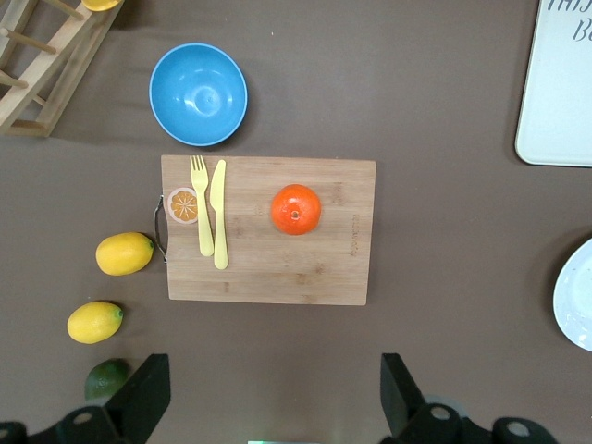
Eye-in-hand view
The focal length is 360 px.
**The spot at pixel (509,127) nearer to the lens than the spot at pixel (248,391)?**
Yes.

